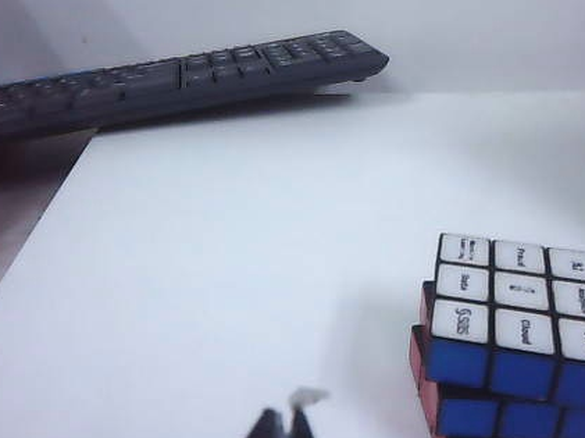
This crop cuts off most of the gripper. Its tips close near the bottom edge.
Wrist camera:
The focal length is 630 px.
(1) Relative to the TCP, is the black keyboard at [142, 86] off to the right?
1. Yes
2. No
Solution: 2
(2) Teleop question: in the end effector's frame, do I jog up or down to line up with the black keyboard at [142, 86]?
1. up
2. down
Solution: 2
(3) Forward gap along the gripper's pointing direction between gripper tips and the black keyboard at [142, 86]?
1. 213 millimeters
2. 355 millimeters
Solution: 2
